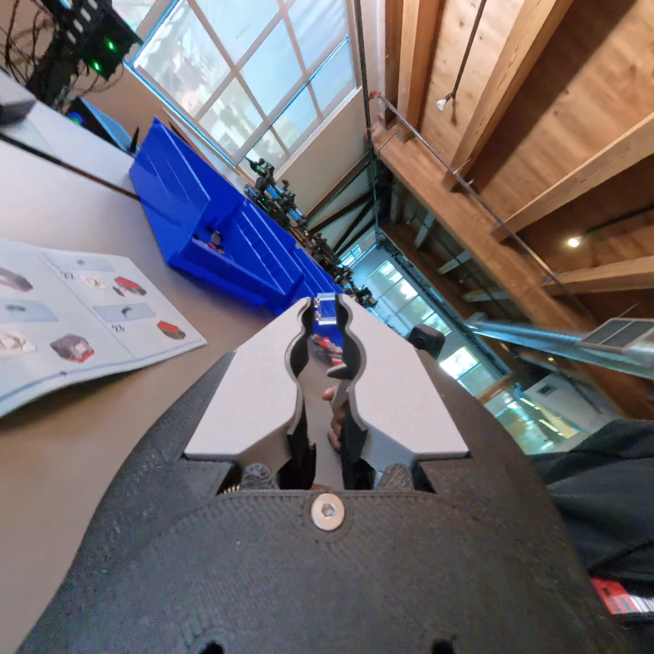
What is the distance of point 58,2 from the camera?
1.150m

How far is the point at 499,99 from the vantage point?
2709 millimetres

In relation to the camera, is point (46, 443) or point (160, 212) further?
point (160, 212)

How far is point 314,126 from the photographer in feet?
13.590

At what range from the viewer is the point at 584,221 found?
10.716ft

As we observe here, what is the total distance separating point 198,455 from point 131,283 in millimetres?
283

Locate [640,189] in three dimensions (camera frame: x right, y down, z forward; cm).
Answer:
(289.5, -126.8, 253.0)

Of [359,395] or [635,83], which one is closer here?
[359,395]

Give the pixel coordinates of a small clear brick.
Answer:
(325, 314)

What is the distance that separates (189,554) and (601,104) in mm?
3772

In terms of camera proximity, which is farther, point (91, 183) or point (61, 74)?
point (61, 74)

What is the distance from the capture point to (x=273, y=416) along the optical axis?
2.86 inches

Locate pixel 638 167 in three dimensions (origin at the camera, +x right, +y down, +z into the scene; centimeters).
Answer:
(274.8, -140.8, 242.0)

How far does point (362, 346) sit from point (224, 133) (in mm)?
4035

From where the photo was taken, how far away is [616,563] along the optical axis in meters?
0.226

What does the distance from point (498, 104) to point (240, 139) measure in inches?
113.16

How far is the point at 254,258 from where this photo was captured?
555 millimetres

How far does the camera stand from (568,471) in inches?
13.13
